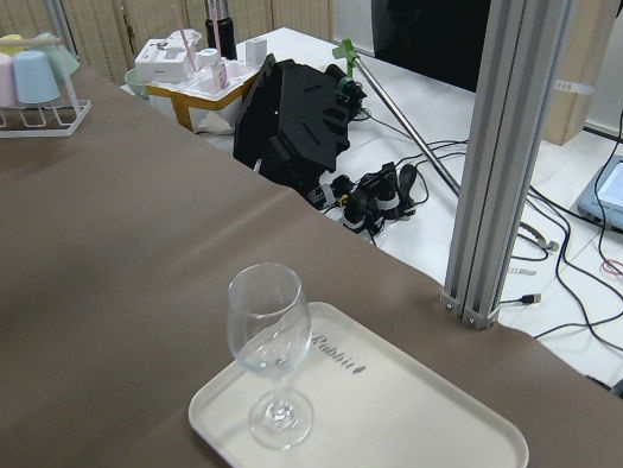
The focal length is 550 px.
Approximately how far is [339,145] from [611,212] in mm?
494

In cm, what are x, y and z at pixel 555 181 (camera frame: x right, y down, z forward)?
(48.3, -10.5, 108.6)

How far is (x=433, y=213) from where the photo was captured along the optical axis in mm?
1023

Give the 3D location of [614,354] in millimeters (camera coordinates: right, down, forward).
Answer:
(420, 167, 770)

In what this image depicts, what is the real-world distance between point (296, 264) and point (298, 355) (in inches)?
11.76

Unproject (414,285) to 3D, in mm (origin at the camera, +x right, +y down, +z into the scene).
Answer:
(138, 69, 737)

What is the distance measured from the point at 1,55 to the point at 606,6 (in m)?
1.128

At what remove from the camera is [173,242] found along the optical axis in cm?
82.8

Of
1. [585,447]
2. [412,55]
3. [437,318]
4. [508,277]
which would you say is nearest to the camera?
[585,447]

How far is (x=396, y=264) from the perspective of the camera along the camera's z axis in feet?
2.530

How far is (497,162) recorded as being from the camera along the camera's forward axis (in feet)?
1.771

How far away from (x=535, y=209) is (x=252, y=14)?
175.3cm

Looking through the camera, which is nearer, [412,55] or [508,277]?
[508,277]

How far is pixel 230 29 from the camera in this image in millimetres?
1350

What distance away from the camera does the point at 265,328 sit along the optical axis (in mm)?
461

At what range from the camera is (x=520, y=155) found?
0.519 metres

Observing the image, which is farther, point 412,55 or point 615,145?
point 412,55

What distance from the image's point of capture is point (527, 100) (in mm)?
485

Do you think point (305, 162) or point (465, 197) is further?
point (305, 162)

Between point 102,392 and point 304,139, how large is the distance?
0.557 metres

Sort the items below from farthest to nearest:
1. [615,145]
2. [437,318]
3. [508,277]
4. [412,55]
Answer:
[412,55]
[615,145]
[508,277]
[437,318]

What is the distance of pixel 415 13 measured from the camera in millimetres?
1451

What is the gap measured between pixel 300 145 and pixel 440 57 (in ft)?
2.337
